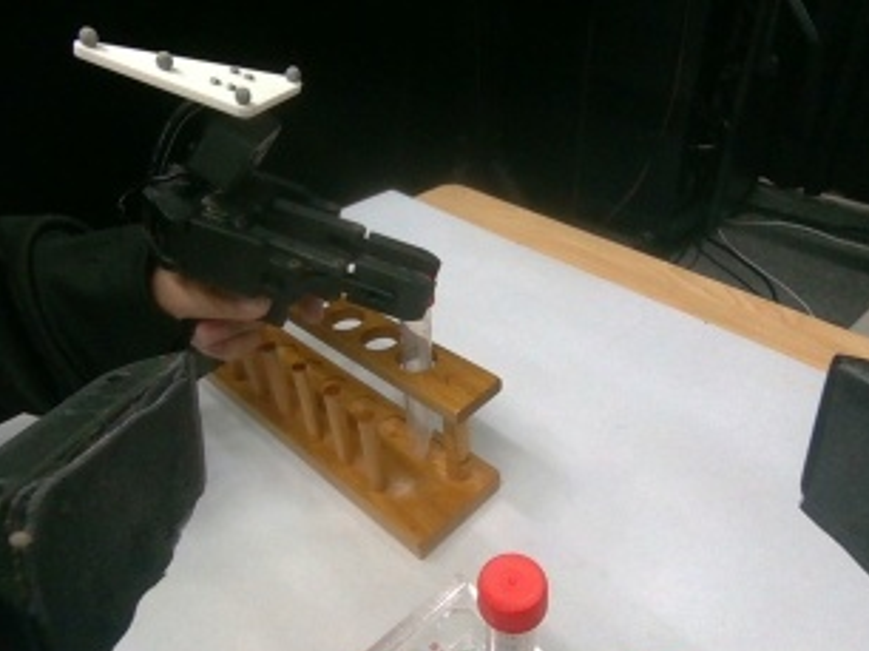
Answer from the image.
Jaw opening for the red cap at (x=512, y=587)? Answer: Maybe 20 millimetres.
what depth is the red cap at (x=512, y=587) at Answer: Around 181 millimetres.
